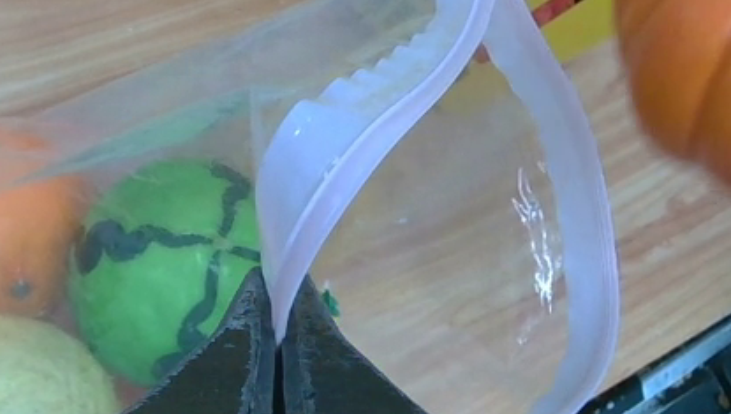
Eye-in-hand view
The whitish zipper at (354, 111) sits 14.0 cm from the camera.
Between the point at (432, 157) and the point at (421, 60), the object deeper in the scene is the point at (432, 157).
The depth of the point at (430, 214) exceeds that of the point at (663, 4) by 30.4 cm.
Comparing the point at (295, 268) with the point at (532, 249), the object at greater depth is the point at (532, 249).
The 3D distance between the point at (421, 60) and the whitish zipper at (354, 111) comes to 2.3 cm.
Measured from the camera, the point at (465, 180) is 45.9 cm away.
